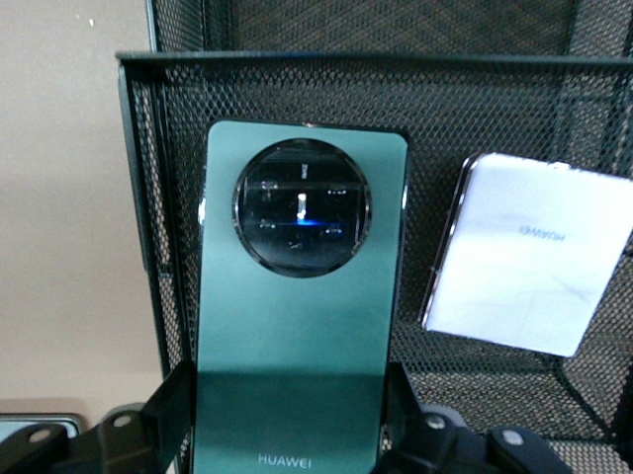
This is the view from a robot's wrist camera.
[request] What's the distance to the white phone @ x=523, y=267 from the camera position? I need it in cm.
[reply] 16.7 centimetres
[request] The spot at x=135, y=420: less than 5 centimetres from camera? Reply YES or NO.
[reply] NO
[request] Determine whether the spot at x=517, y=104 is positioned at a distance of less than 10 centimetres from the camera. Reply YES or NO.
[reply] NO
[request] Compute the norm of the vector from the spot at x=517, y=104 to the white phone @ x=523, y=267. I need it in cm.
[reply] 11.2 centimetres
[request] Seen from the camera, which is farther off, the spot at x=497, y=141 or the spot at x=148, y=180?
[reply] the spot at x=497, y=141
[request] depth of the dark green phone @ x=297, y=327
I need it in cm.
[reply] 13.7 centimetres
